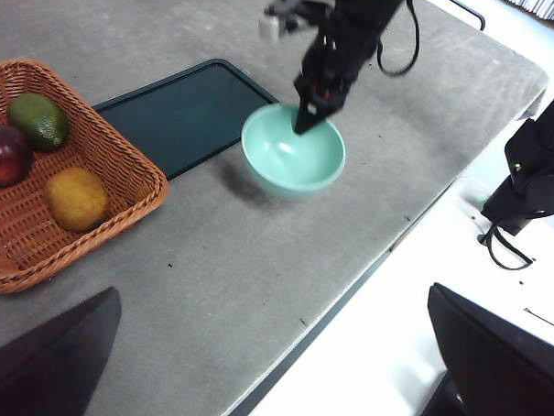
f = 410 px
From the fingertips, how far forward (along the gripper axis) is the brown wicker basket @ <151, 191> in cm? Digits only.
31.6

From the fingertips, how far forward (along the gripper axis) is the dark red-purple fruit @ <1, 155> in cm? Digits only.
32.0

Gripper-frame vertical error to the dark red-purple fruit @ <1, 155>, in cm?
4.2 down

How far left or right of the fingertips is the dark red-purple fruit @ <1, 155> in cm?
28.9 to the left

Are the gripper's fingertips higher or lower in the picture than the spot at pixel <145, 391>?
higher

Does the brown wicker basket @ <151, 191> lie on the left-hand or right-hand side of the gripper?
left

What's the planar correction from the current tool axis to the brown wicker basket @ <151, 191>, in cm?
13.5 to the left, 8.1 down

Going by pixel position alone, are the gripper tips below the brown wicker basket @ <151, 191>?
yes

